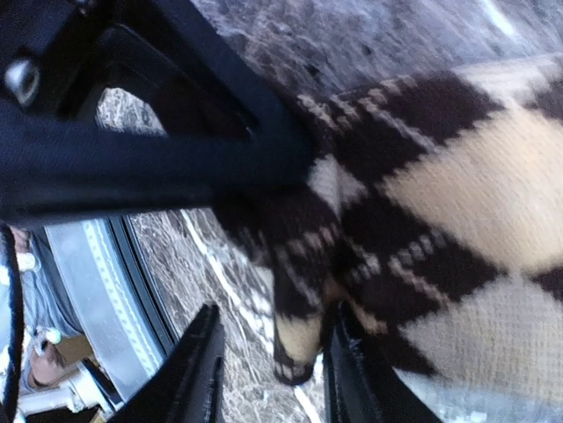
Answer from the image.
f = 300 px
please estimate depth for the spot at pixel [464, 302]
A: 6.7 centimetres B: 3.4 centimetres
=> A
Could you estimate how far the spot at pixel [140, 315] is from the camera?
A: 10.9 centimetres B: 22.5 centimetres C: 5.3 centimetres D: 2.6 centimetres
=> B
What's the length of the vector from the spot at pixel [115, 114] to the spot at pixel [140, 315]?
A: 15.9 centimetres B: 22.6 centimetres
=> A
